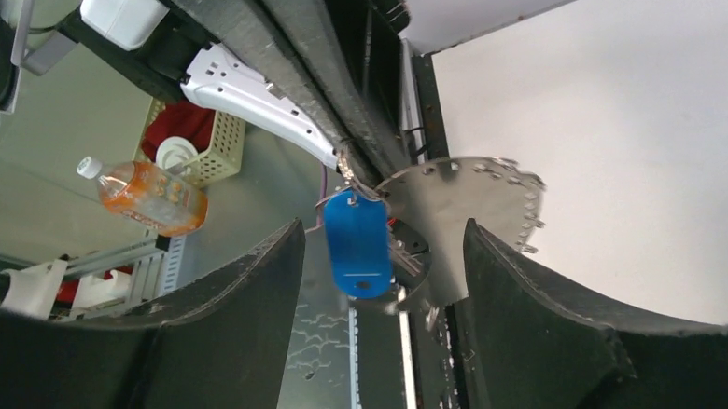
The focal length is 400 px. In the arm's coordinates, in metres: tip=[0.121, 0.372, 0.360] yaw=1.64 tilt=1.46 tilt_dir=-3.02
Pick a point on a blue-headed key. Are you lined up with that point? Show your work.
Blue-headed key: pixel (355, 218)
Spot straight below the gripper: (382, 231)
Offset right in the picture ≈ -0.002 m
Offset up in the picture ≈ -0.002 m
Picture right, in the arm's axes = (cos(yaw), sin(yaw)) = (cos(1.64), sin(1.64)) = (-0.069, 0.998)
Picture up, in the arm's axes = (-sin(yaw), cos(yaw)) = (-0.998, -0.069)
Move = offset right * picture right + offset up * picture up = -0.002 * (-0.069, 0.998) + (-0.002) * (-0.998, -0.069) = (0.002, -0.002) m
Target = tip + move = (0.121, 0.372) + (0.002, -0.002) = (0.123, 0.370) m
Length of the move = sqrt(0.002^2 + (-0.002)^2) = 0.003 m
Lined up (within 0.02 m)? 0.003 < 0.02, so yes
